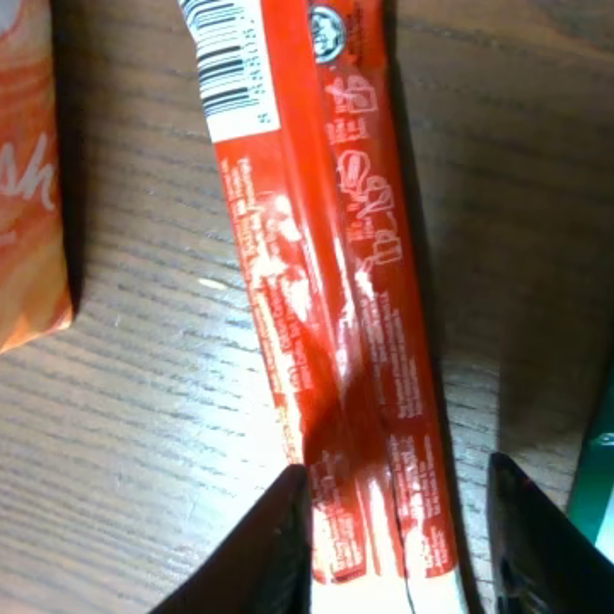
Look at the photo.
Is the gripper going to be short of the barcode at (217, 40) even after moving 4 cm in the direction it points?
(a) Yes (b) No
Answer: b
Tell me whether the barcode at (217, 40) is left or right of the end effector.
(a) left (b) right
Answer: a
Estimate the gripper-frame move that brings the fingertips to the slim red stick packet at (294, 62).
(a) 1.3 cm left, then 7.0 cm down, then 1.5 cm forward (b) 1.3 cm left, then 7.0 cm up, then 1.5 cm forward
Answer: b
Along the gripper frame's vertical axis, how far is the barcode at (217, 40) from where the gripper points?
(a) 7.3 cm down (b) 7.3 cm up
Answer: b
